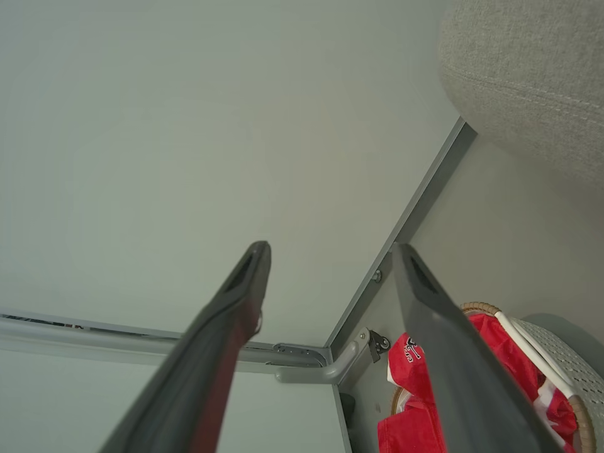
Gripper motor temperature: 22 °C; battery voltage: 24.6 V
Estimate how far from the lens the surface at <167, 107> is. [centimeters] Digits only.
55.6
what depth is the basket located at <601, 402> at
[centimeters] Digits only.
27.2
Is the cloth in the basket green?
No, it's red and white.
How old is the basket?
Can't tell from a photo.
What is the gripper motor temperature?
The gripper motor temperature is 22 °C.
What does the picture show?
A gripper's two dark fingers point toward a pale panel with a metal frame, with a basket of red and white fabric at the lower right and a grey upholstered object at the upper right.
